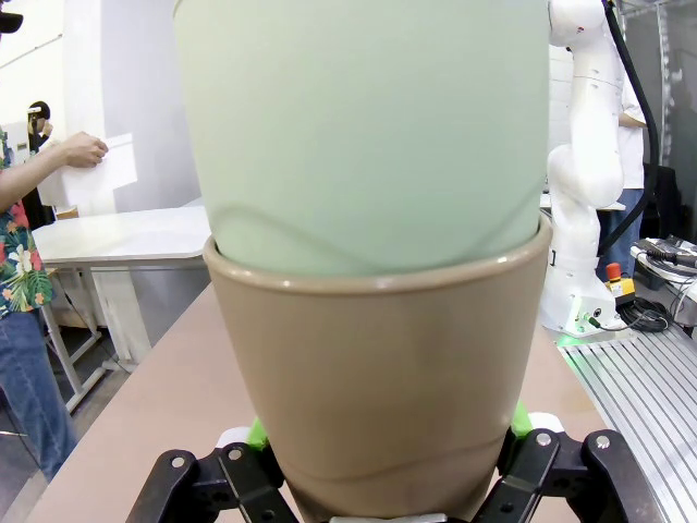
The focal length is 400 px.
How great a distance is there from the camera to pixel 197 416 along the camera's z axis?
0.419m

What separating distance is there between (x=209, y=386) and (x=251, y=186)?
18.62 inches

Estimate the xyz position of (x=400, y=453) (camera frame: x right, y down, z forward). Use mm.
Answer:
(11, 40, 78)

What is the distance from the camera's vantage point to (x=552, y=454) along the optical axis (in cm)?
8.1

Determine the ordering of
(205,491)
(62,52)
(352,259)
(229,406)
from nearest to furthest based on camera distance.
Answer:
(352,259) < (205,491) < (229,406) < (62,52)

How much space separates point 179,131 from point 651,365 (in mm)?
2561

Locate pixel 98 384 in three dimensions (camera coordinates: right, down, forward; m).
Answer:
(-1.427, 0.657, 1.862)

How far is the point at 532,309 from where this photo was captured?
75 millimetres

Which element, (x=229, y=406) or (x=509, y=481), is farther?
(x=229, y=406)

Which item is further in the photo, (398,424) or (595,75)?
(595,75)

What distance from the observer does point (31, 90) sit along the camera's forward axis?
2.682 m

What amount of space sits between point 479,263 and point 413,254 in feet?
0.037

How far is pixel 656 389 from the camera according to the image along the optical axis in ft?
1.866

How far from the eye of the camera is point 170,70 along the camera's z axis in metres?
2.046

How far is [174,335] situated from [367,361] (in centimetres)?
61.1

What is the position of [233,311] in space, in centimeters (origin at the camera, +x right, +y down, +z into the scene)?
(-2.2, 0.8, 7.3)

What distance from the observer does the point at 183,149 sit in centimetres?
230.1

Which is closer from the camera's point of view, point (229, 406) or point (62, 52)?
point (229, 406)

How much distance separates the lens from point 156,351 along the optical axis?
0.550m

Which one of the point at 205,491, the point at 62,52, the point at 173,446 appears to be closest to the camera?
the point at 205,491

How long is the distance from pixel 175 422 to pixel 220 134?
440 millimetres

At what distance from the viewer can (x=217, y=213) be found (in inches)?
2.75

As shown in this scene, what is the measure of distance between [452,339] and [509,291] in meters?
0.013
